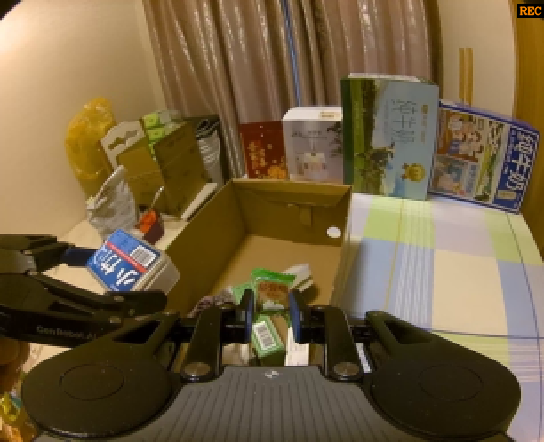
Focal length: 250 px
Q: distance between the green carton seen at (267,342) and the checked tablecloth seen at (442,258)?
It's about 34.5 cm.
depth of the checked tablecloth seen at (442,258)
Its depth is about 38.6 cm.
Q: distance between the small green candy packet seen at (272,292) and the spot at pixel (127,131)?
Roughly 153.2 cm.
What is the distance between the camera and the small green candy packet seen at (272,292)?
Looks like 14.5 cm.
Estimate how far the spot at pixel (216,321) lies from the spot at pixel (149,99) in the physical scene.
I get 206.3 cm.
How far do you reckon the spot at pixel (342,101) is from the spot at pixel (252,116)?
Looks like 119.6 cm.
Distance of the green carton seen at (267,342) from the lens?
Estimated at 27.4 cm.
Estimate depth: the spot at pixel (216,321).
The depth is 8.5 cm.
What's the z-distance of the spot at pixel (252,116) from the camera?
The spot at pixel (252,116) sits about 150.0 cm away.
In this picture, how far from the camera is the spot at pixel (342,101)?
The depth is 44.4 cm.
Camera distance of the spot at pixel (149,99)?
It's roughly 159.2 cm from the lens.
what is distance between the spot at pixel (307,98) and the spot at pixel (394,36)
They're about 63.5 cm apart.
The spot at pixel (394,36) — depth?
It's 90.8 cm away.
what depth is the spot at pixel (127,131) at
Roughly 124.3 cm from the viewpoint.
